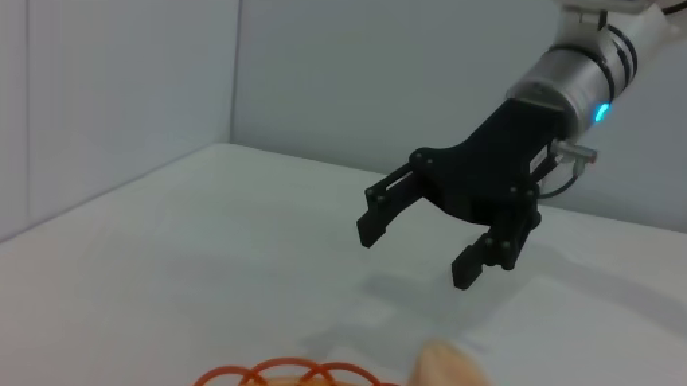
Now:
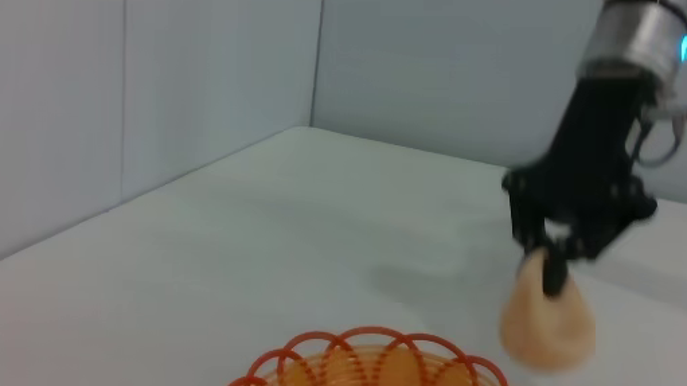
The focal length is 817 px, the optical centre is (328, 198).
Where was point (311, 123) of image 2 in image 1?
[231, 139]
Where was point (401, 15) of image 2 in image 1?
[319, 30]
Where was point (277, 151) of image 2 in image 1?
[196, 169]
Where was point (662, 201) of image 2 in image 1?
[575, 212]
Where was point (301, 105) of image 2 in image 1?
[220, 121]
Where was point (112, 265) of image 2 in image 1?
[17, 296]
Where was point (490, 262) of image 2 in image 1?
[409, 280]
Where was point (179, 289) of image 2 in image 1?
[89, 320]
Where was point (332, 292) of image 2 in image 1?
[250, 317]
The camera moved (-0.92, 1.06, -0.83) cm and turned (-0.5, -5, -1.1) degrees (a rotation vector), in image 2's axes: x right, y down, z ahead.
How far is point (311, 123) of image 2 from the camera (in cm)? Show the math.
Same point in image 1: (231, 139)
Lens distortion: small
Corrected for the turn = (231, 139) rotated by (0.5, 5, 1.1) degrees = (304, 131)
Parallax in y = 131 − 123 = 8 px, too small to triangulate
Estimated depth ≈ 103.2 cm
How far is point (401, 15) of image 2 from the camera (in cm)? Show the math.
Same point in image 1: (319, 30)
Lens distortion: small
Corrected for the turn = (319, 30) rotated by (0.5, 5, 1.1) degrees = (394, 23)
Parallax in y = 23 − 15 = 8 px, too small to triangulate
Estimated depth ≈ 95.0 cm
